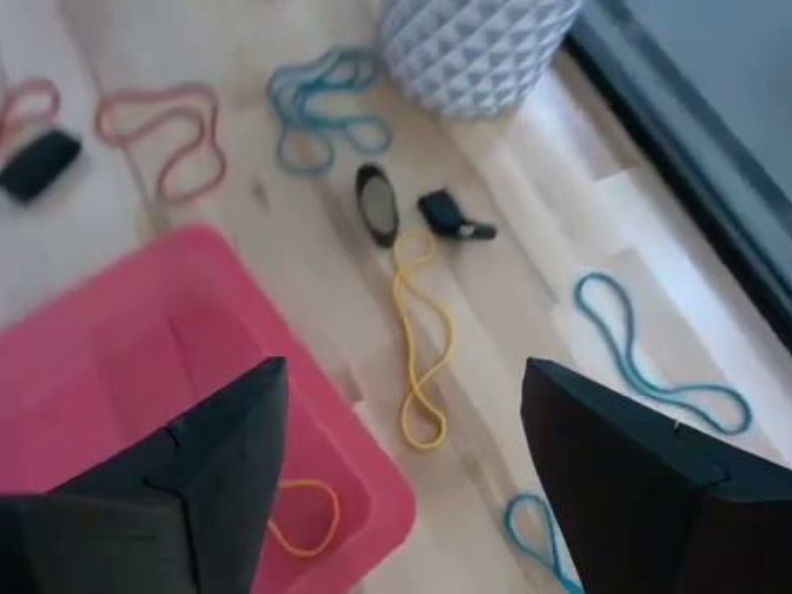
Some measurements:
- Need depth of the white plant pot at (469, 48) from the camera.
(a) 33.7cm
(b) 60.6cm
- a
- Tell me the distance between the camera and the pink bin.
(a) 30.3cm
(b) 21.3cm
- a
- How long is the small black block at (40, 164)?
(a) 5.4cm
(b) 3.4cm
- a
